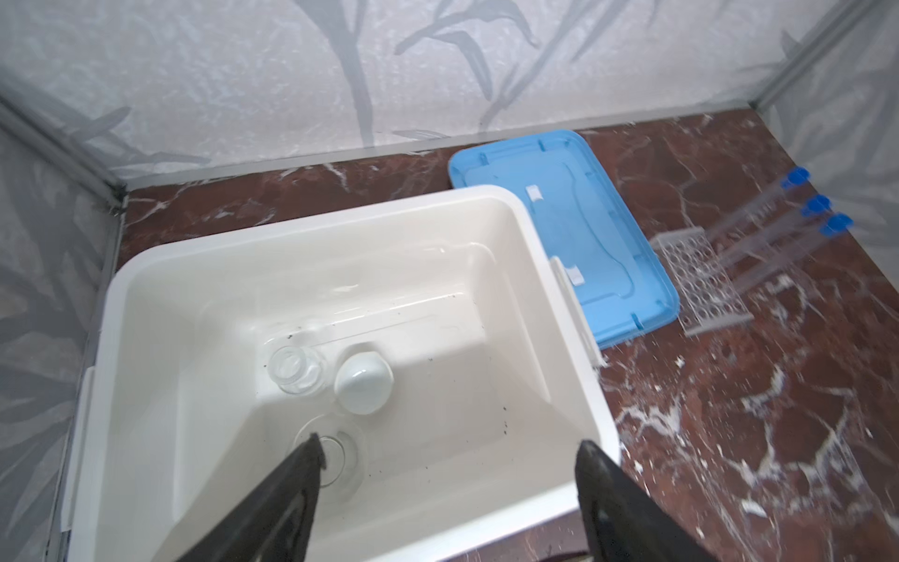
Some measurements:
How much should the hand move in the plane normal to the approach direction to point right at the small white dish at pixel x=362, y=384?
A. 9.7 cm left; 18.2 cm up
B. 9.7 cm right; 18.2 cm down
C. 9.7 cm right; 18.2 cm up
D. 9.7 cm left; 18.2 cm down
D. 9.7 cm left; 18.2 cm down
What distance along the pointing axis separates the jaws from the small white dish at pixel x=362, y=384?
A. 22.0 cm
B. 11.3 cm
A. 22.0 cm
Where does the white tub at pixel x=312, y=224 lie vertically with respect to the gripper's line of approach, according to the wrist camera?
0.9 cm up
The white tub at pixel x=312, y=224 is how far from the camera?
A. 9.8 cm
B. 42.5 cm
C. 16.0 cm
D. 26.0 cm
D. 26.0 cm
